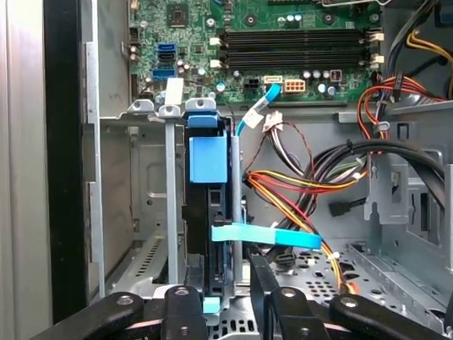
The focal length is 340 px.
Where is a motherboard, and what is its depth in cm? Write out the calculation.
Location: (230, 18)
Edges: (130, 19), (379, 19)
Span in the image = 379 - 130 = 249 px
True span ≈ 24.3 cm
Depth = focal length · true span / span in the image = 340 · 24.3 / 249 = 33.2 cm
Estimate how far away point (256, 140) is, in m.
0.341
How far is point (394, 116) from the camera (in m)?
0.299
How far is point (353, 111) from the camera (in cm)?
33.4
